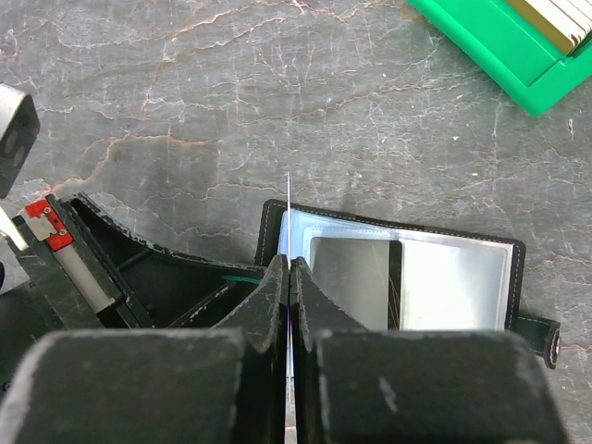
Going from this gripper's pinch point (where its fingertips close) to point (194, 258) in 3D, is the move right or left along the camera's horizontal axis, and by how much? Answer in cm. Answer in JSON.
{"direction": "left", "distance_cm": 4.8}

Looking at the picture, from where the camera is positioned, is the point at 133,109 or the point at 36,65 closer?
the point at 133,109

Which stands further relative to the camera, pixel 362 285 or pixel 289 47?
pixel 289 47

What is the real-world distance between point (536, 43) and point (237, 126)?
183 mm

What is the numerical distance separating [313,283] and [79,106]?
274 millimetres

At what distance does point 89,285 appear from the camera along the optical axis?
140 mm

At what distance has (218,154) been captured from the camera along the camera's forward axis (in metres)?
0.26

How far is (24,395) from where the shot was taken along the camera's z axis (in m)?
0.03

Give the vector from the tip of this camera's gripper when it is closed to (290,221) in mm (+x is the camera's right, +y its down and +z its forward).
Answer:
(0, -19, 86)

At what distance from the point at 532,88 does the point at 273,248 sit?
17.2 centimetres

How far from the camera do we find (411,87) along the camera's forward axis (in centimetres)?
23.8

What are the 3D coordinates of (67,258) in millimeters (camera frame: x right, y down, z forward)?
(-88, 14, 139)

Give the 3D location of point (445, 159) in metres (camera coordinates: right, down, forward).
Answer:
(0.096, -0.040, 0.229)

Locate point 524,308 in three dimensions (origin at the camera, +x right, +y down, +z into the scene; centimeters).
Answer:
(13.5, 5.0, 21.1)

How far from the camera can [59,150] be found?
28.8cm

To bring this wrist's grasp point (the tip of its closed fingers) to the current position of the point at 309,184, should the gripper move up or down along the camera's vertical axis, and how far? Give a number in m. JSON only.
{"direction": "up", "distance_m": 0.044}

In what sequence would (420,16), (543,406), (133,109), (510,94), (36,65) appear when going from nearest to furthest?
(543,406)
(510,94)
(420,16)
(133,109)
(36,65)

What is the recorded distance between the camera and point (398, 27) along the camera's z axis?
9.62 inches

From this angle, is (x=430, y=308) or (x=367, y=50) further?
(x=367, y=50)

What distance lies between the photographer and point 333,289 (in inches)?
8.87

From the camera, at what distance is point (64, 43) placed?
0.982ft

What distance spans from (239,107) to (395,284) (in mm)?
163

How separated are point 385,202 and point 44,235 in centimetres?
18.2

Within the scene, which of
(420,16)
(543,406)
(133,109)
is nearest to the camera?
(543,406)

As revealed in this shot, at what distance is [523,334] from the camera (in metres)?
0.21

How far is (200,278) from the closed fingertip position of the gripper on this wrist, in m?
0.06

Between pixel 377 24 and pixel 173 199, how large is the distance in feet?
0.62
